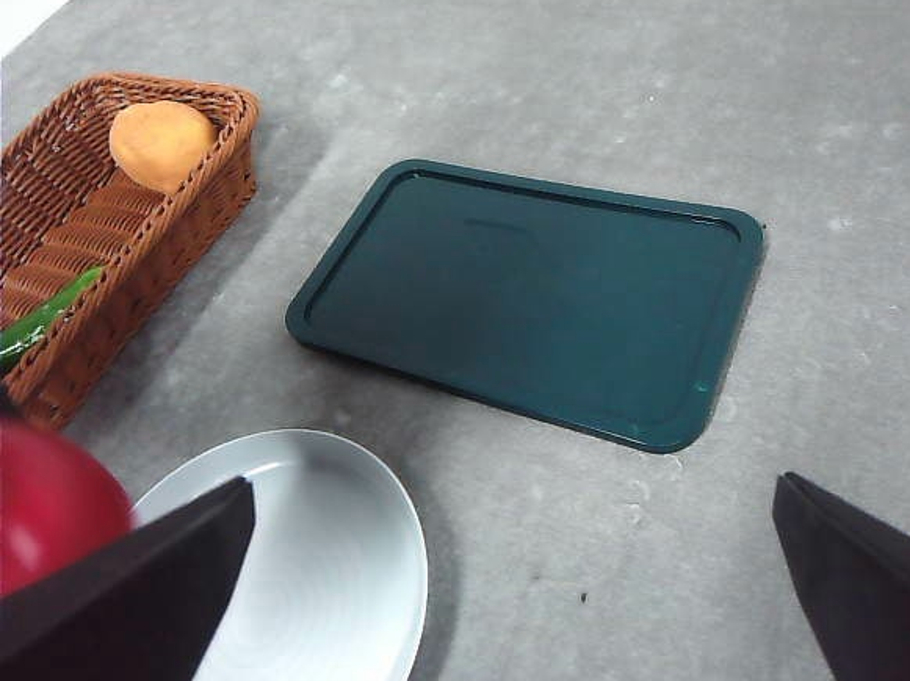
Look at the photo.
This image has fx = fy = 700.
Could you tell me the side and height adjustment to line the gripper up with the tomato?
A) right by 11 cm; down by 3 cm
B) right by 11 cm; up by 3 cm
C) left by 11 cm; up by 3 cm
D) left by 11 cm; down by 3 cm
D
You're trying to reach the green pepper. Move left or right?
A) right
B) left
B
Along the hand's up/down axis, how far is the pale grey plate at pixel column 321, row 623 from the gripper's pointing line?
A) up by 18 cm
B) down by 18 cm
B
Estimate how far from the lens the pale grey plate is.
A) 33 cm
B) 16 cm
C) 7 cm
D) 72 cm
A
How much distance separates the camera from the tomato?
A) 16 cm
B) 10 cm
C) 27 cm
A
How much distance separates the camera from the dark green tray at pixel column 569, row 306?
A) 41 cm
B) 82 cm
A
is the gripper right of the pale grey plate
A) Yes
B) No
A
